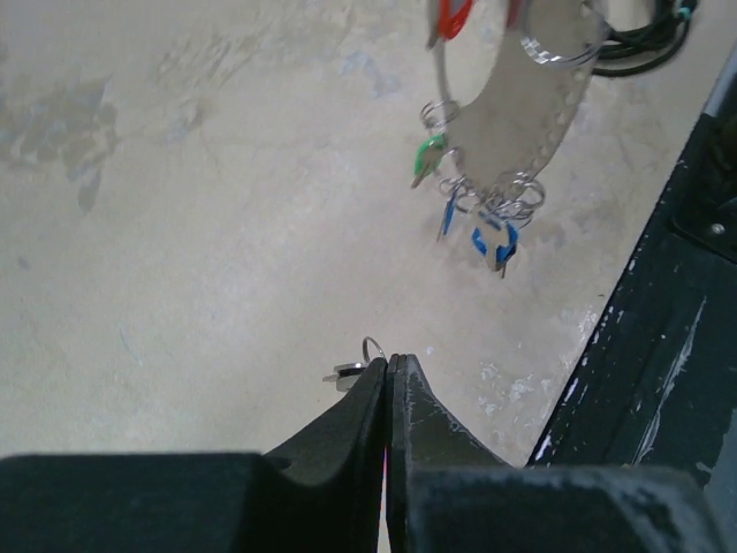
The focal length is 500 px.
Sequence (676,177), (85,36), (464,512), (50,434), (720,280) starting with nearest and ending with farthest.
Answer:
(464,512) → (50,434) → (720,280) → (676,177) → (85,36)

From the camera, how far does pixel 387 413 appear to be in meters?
0.107

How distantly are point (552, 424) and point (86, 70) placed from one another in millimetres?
455

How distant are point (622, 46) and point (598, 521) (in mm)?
507

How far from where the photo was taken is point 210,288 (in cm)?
36.5

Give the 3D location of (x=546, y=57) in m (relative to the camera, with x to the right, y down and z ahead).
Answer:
(0.052, -0.064, 0.139)

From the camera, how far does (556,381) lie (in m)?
0.342

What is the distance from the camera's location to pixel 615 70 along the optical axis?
42.6 cm

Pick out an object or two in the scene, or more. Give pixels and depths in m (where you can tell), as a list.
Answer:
- keyring (518,111)
- blue-tagged key (500,244): 0.374 m
- green-tagged key (424,157)
- coiled black cable (640,39)
- red-tagged key (453,13)

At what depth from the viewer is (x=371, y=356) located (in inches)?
13.71

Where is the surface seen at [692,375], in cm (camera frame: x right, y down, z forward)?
(23.7, 7.2, 33.6)

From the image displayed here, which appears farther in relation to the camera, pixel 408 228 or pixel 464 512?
pixel 408 228

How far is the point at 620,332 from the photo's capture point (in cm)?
35.1

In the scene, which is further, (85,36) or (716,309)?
(85,36)

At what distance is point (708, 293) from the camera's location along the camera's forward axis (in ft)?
1.170

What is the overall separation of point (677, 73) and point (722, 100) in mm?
48

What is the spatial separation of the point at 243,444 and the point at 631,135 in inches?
15.59

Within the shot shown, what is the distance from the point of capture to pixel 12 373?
0.346 m
